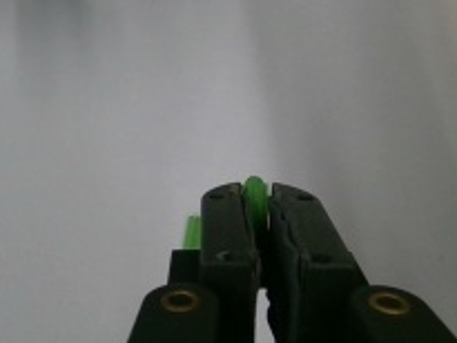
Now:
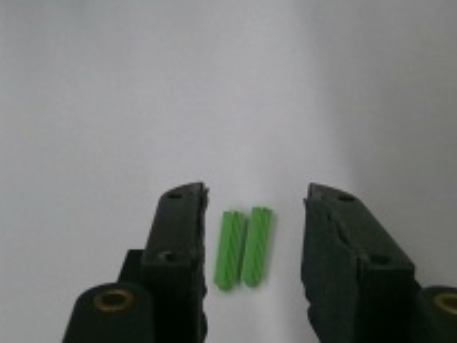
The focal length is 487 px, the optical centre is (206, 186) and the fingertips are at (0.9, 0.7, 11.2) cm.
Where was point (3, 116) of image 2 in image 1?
[19, 128]
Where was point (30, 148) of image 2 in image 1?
[40, 155]
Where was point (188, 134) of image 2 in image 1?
[166, 145]
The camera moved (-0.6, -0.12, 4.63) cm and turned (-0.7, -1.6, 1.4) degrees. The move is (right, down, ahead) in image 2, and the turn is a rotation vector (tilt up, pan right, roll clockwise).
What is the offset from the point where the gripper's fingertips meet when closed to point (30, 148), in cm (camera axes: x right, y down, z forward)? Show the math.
In image 1: (40, 155)
Lens distortion: small
With the camera's turn undone = (40, 155) rotated by (0.7, 1.6, -1.4) degrees = (54, 153)
Shift in x = 54 - 30 = 24 px
Pixels from centre = 54 - 206 = -152 px
Depth = (focal length * move right - pixels from centre * move ahead) / shift = (487 * (-0.6) - (-152) * 4.63) / 24 = (-292.2 - (-703.76)) / 24 = 411.56 / 24 = 17.1 cm
Right of the camera = (x - centre x) * depth / focal length = (30 - 206) * 17.1 / 487 = -6.2 cm
Down from the camera = (y - centre y) * depth / focal length = (148 - 186) * 17.1 / 487 = -1.3 cm
Offset = (right, down, depth) - fingertips = (-6.2, -1.3, 17.1) - (0.9, 0.7, 11.2) = (-7.1, -2.0, 5.9) cm
Between the fingers? no
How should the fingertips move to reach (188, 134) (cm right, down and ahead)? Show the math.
In image 1: (166, 145)
Lens distortion: small
With the camera's turn undone = (166, 145) rotated by (0.7, 1.6, -1.4) degrees = (179, 140)
Shift in x = 179 - 188 = -9 px, too small to triangulate
Estimated depth ~ 17.3 cm
Right of the camera = (x - centre x) * depth / focal length = (188 - 206) * 17.3 / 487 = -0.6 cm
Down from the camera = (y - centre y) * depth / focal length = (134 - 186) * 17.3 / 487 = -1.8 cm
Offset = (right, down, depth) - fingertips = (-0.6, -1.8, 17.3) - (0.9, 0.7, 11.2) = (-1.5, -2.5, 6.1) cm
Between the fingers? no
